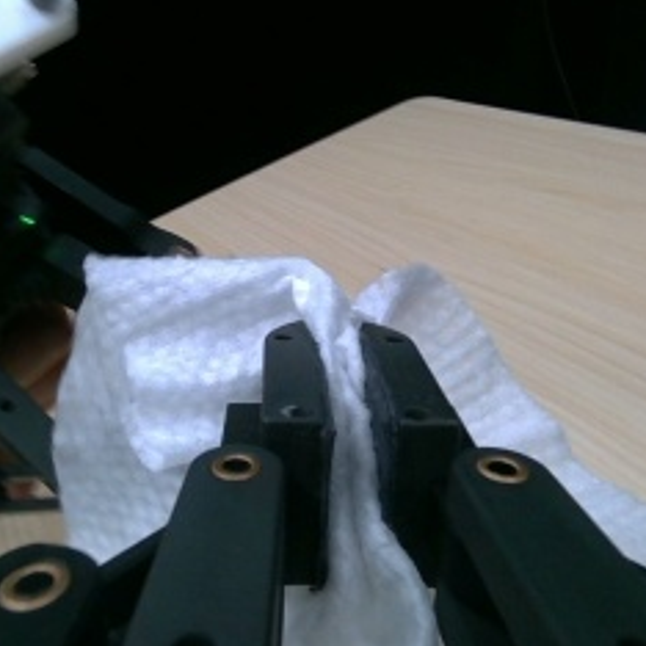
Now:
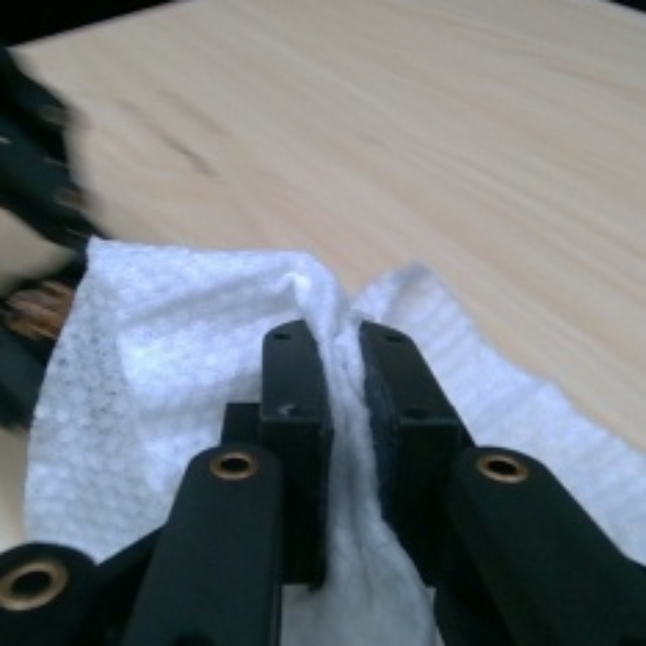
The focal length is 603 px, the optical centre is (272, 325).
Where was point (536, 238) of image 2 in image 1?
[518, 331]
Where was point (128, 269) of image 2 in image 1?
moved
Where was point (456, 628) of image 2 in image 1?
on the gripper
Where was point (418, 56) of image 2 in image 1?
[423, 195]
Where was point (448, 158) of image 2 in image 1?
[448, 276]
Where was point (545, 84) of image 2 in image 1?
[528, 202]
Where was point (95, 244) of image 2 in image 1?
moved
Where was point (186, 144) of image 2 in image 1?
hidden
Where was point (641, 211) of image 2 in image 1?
[605, 297]
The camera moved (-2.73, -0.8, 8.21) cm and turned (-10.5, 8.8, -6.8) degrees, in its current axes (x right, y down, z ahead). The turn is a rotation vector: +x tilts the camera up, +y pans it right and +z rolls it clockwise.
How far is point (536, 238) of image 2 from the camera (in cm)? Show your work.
Same point in image 1: (518, 331)
Lens distortion: small
Corrected for the turn = (518, 331) rotated by (10.5, -8.8, 6.8) degrees = (422, 245)
Shift in x = 422 − 536 = -114 px
Pixels from centre = 422 − 272 = 150 px
Depth = (focal length × move right − pixels from centre × move ahead) ÷ shift = (603 × (-2.73) − 150 × 8.21) ÷ (-114) = (-1646.19 − 1231.5) ÷ (-114) = -2877.69 ÷ (-114) = 25.2 cm
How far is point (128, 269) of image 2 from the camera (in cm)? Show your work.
Same point in image 1: it moved, so can't triangulate
Depth by eye ≈ 13.7 cm
